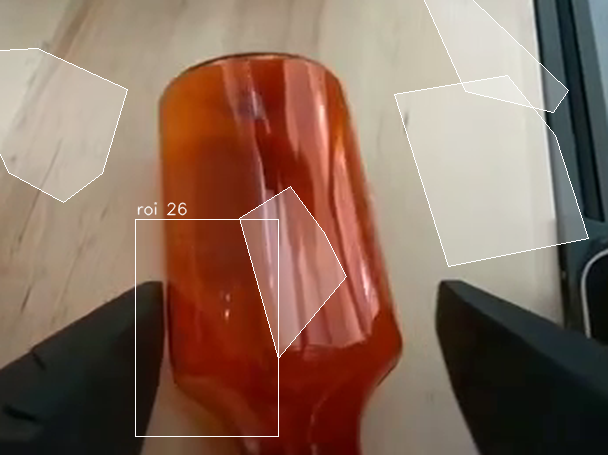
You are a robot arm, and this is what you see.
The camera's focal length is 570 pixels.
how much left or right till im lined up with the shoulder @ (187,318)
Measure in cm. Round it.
I need to move sideways to line up with the shoulder @ (187,318), and the move is 2 cm to the left.
